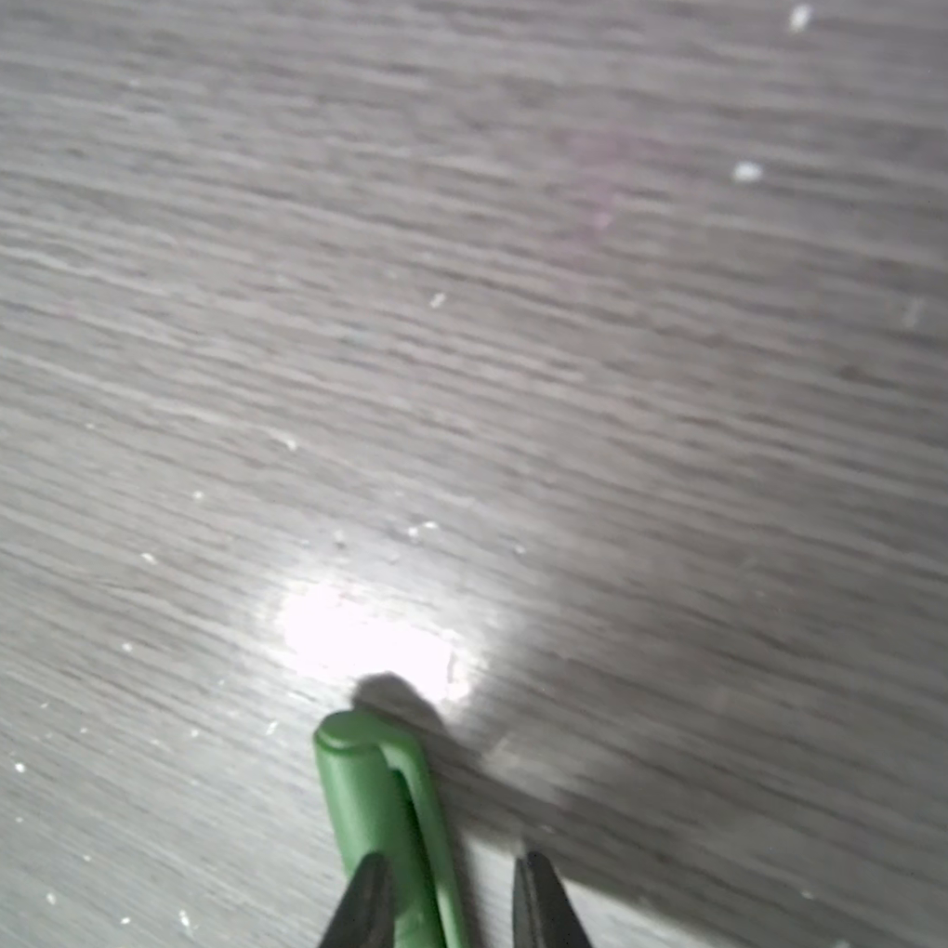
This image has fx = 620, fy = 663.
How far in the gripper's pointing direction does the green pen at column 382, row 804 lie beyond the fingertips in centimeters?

0.8 cm

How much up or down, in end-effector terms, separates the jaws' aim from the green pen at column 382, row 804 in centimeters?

up by 0.6 cm

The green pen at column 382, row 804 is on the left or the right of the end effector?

left

